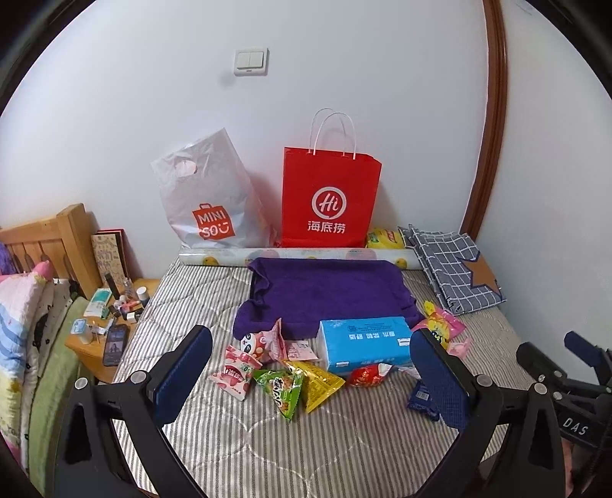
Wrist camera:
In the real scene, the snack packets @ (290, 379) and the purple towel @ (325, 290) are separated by 263 millimetres, point to point.
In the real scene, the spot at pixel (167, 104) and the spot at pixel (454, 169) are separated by 919 millimetres, point to point.
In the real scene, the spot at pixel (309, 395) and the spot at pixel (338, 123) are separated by 627 millimetres, point to point.
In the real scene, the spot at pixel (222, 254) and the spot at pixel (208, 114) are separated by 385 millimetres, point to point.
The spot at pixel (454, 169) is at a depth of 654 millimetres.
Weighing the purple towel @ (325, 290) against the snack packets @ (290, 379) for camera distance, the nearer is the snack packets.
